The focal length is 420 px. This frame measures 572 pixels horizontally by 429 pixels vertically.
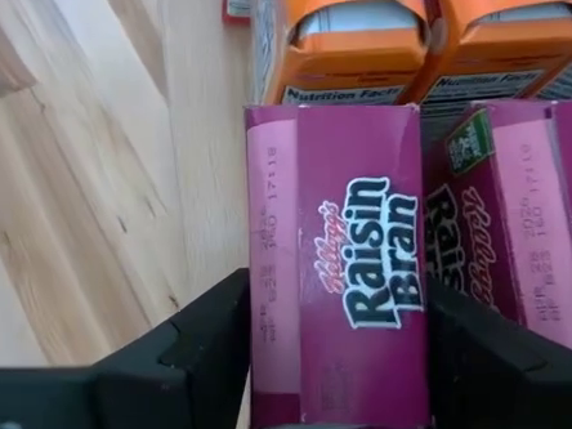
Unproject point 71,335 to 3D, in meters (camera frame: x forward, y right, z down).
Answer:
(0.318, -0.165, 0.093)

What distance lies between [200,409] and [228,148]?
0.165 m

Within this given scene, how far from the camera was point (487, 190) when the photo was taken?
100mm

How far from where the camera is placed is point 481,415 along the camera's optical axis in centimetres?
6.8

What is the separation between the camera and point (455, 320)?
2.96 inches

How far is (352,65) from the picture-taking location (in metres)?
0.108

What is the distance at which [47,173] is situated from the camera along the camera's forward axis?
35.1 centimetres

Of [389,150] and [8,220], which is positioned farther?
[8,220]

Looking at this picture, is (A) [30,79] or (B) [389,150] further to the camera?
(A) [30,79]

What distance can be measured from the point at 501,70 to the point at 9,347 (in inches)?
14.18

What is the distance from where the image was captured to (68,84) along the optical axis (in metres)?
0.377

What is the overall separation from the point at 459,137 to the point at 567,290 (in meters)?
0.046

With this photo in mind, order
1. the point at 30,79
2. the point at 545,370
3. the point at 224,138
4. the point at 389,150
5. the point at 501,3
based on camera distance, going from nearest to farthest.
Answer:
the point at 545,370, the point at 389,150, the point at 501,3, the point at 224,138, the point at 30,79

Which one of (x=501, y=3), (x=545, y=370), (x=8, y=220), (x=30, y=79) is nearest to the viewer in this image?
(x=545, y=370)

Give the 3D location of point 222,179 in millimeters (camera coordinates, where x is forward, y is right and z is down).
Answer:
(208, -32, -17)

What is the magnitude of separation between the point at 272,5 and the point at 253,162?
62mm

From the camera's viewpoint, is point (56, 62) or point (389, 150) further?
point (56, 62)

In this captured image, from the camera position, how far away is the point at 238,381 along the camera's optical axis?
86 millimetres

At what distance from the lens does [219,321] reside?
74 mm

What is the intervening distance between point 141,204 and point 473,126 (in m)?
0.302

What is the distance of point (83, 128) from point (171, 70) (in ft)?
0.607

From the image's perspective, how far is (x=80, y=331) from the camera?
31.9cm

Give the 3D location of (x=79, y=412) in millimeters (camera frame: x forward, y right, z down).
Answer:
(33, -17, 16)
